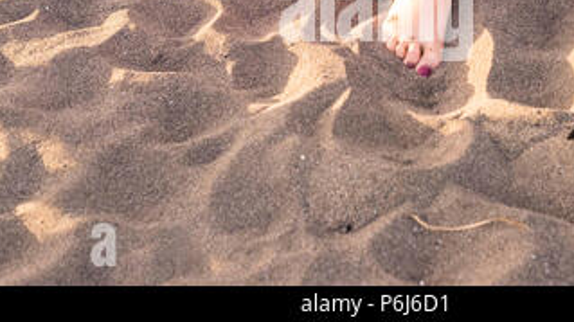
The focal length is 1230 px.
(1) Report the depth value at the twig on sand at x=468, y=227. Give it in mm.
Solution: 1649 mm
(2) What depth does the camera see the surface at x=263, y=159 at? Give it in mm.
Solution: 1748 mm
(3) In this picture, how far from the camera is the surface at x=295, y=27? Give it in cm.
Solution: 198.3 cm
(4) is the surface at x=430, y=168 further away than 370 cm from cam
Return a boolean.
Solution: false
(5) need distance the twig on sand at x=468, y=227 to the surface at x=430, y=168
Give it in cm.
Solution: 11.2 cm
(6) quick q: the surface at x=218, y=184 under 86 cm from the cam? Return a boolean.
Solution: false
